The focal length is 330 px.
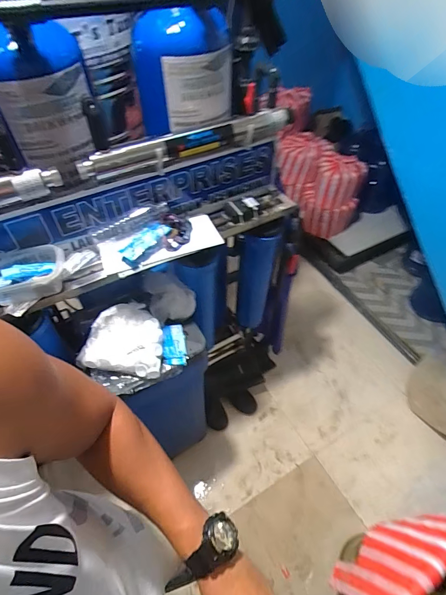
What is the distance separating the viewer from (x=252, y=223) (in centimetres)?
91.4

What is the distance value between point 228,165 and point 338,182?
3.796 ft

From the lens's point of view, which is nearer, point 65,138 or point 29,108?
point 29,108

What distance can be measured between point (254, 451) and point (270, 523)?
0.876ft

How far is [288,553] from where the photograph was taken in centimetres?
124.5

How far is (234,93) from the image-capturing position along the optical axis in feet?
3.25

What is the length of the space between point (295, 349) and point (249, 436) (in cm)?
51.2

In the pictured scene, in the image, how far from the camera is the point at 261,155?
0.90m

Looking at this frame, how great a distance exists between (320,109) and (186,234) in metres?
2.10

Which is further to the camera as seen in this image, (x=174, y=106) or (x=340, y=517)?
(x=340, y=517)

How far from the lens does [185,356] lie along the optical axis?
0.91 metres

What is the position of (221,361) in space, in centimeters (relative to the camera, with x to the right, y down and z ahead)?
(-0.6, 31.9, 163.6)

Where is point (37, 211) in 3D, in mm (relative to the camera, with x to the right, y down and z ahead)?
(-405, -187, 712)

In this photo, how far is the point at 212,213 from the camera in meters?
0.95

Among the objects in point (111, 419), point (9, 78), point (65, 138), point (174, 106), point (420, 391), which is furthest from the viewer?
point (420, 391)

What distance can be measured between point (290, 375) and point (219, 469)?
1.839 ft

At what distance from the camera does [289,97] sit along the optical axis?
181.6cm

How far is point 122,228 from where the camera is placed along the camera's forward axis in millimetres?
820

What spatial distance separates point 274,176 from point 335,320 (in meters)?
1.14

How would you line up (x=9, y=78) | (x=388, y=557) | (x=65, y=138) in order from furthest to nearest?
1. (x=388, y=557)
2. (x=65, y=138)
3. (x=9, y=78)

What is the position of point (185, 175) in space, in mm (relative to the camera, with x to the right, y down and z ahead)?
(-96, -313, 839)

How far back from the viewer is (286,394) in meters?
1.62

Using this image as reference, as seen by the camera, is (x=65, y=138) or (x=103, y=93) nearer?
(x=65, y=138)
